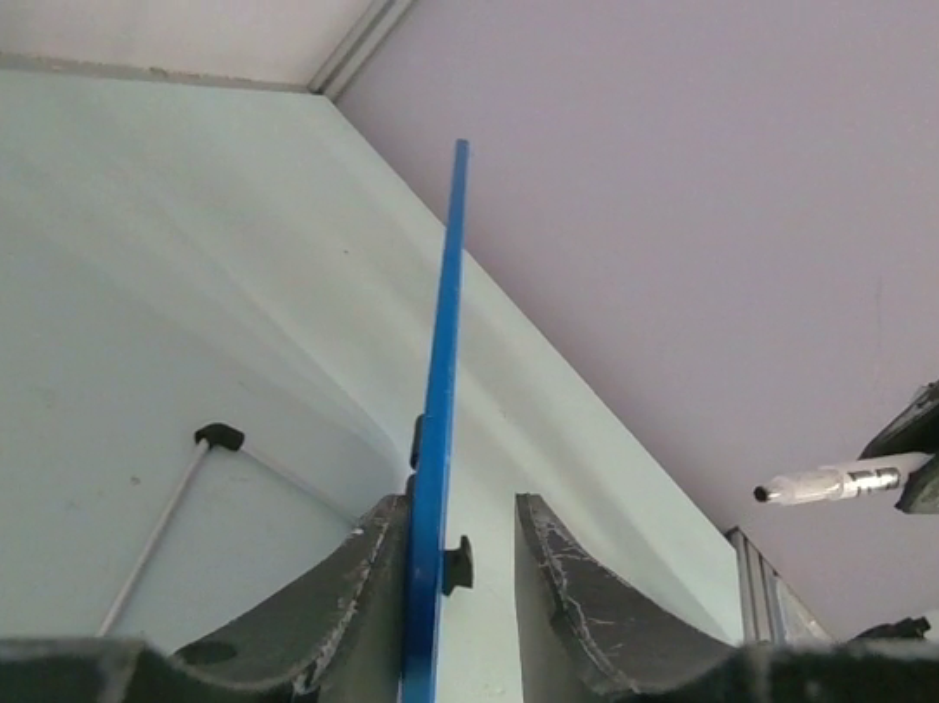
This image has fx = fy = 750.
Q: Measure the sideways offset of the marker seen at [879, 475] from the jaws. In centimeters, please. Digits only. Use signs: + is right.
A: +12.2
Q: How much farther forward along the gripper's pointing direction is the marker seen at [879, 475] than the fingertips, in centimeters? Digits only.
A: 4.5
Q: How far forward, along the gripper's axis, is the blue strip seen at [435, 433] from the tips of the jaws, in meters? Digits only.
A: 0.021
